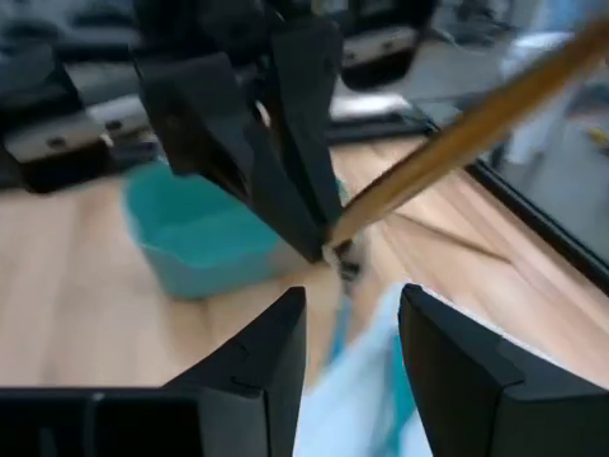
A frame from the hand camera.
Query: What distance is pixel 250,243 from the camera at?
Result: approx. 46.2cm
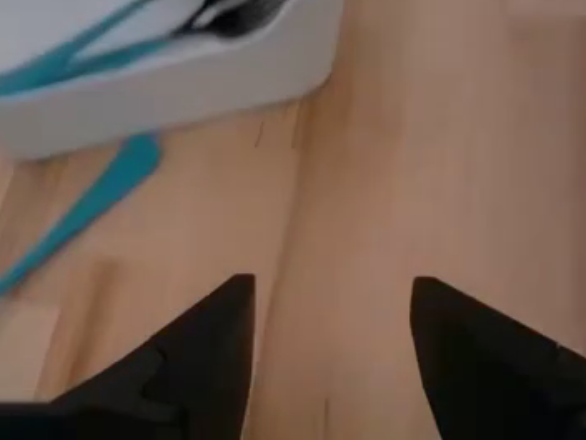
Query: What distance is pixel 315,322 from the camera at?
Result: approx. 22.8cm
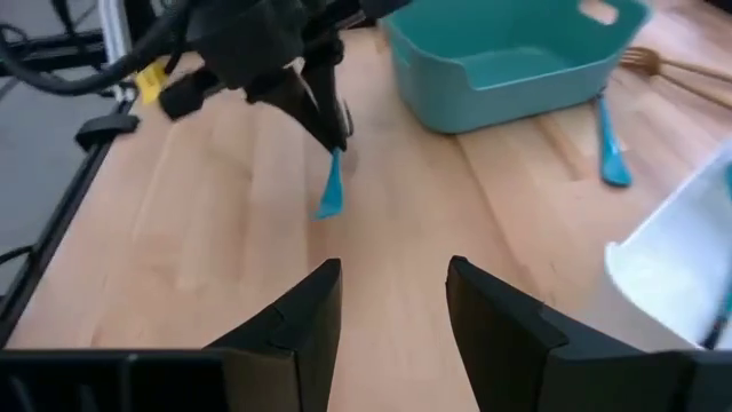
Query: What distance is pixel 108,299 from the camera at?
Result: approx. 24.7cm
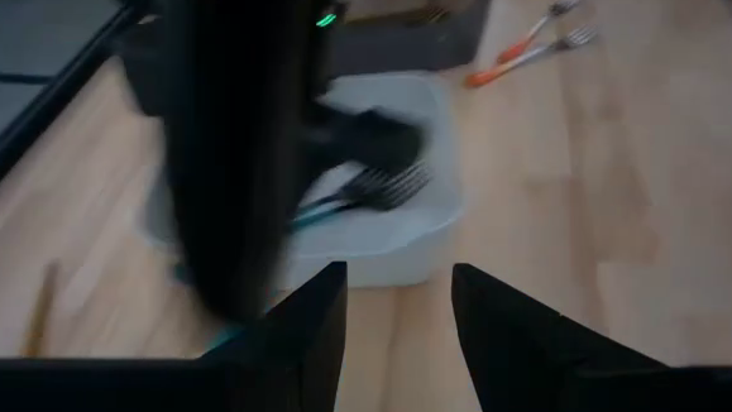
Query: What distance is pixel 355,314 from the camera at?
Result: approx. 27.9cm
